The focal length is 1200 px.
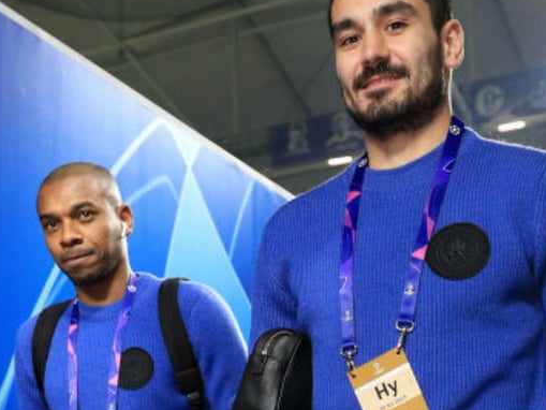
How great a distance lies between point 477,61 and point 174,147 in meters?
10.3

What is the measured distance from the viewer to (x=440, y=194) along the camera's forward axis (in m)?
1.57

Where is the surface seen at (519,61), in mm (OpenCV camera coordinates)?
(2948, -1713, 14168)

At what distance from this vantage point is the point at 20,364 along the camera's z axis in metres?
2.82

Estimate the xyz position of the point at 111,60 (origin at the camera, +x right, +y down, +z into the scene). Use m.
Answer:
(-1.92, -1.71, 14.30)

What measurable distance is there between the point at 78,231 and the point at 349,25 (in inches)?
50.8

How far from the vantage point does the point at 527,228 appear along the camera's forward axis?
60.3 inches

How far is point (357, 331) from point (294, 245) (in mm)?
209

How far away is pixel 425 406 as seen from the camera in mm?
1456

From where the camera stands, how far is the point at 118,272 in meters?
2.82

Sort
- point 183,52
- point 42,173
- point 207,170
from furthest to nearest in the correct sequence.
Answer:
point 183,52
point 207,170
point 42,173

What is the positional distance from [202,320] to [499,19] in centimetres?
1180

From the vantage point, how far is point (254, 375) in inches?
60.8

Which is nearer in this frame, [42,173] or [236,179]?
[42,173]

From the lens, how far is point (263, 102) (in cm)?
1485

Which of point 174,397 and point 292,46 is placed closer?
point 174,397

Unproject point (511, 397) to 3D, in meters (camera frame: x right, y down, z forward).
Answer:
(0.30, 0.24, 1.47)

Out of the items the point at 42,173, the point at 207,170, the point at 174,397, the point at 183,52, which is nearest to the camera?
the point at 174,397

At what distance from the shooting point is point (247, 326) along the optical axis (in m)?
4.87

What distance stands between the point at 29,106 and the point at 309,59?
36.6 ft

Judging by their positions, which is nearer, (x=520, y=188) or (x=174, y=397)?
(x=520, y=188)

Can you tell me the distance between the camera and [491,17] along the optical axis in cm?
1394

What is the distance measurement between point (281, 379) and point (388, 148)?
0.36 m
